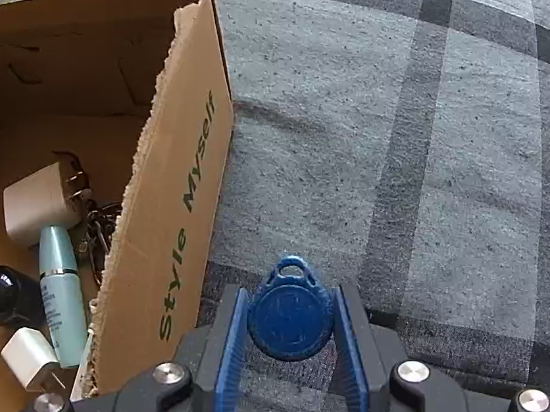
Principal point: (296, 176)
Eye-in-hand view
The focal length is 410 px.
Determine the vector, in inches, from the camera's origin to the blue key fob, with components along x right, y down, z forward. (0.0, 1.4, 4.6)
